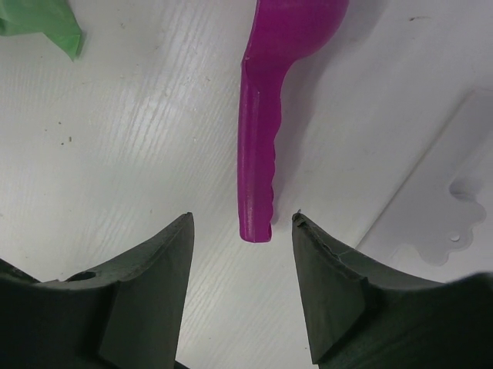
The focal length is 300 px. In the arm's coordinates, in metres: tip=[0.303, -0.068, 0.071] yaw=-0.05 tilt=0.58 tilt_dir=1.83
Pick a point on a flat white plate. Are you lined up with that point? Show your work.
Flat white plate: at (431, 223)
Going straight down, the gripper lands at: (254, 193)
Error right in the picture ≈ 0.107 m
Error up in the picture ≈ -0.017 m
Picture right, in the arm's axes = (cos(yaw), sin(yaw)) = (cos(-0.05), sin(-0.05)) = (0.999, -0.050)
Picture up, in the arm's axes = (-sin(yaw), cos(yaw)) = (0.050, 0.999)
Move = error right · picture right + error up · picture up = 0.107 · (0.999, -0.050) + (-0.017) · (0.050, 0.999) = (0.106, -0.022) m
New position = tip + move = (0.303, -0.068) + (0.106, -0.022) = (0.409, -0.090) m
Distance to move = √(0.106² + (-0.022)²) = 0.108 m
Lined up (within 0.02 m)? 0.108 ≥ 0.02, so no
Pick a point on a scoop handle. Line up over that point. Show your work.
Scoop handle: at (256, 177)
Going straight down, the gripper lands at: (254, 193)
Error right in the picture ≈ 0.000 m
Error up in the picture ≈ 0.010 m
Picture right, in the arm's axes = (cos(yaw), sin(yaw)) = (cos(-0.05), sin(-0.05)) = (0.999, -0.050)
Picture up, in the arm's axes = (-sin(yaw), cos(yaw)) = (0.050, 0.999)
Move = error right · picture right + error up · picture up = 0.000 · (0.999, -0.050) + 0.010 · (0.050, 0.999) = (0.001, 0.010) m
New position = tip + move = (0.303, -0.068) + (0.001, 0.010) = (0.304, -0.058) m
Distance to move = √(0.001² + 0.010²) = 0.010 m
Lined up already (within 0.02 m)? 0.010 < 0.02, so yes
